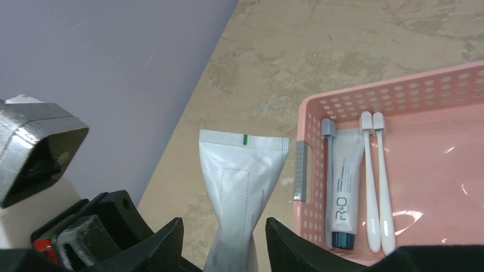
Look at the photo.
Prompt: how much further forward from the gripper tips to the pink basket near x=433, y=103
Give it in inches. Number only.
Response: 8.1

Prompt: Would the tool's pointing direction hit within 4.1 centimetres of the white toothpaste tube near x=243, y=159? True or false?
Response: True.

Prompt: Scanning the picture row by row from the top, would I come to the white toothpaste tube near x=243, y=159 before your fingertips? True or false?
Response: True.

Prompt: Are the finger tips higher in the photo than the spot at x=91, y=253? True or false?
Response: True.

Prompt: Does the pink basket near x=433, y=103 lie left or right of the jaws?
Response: right

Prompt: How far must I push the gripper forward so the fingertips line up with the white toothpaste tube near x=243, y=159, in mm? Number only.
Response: 19

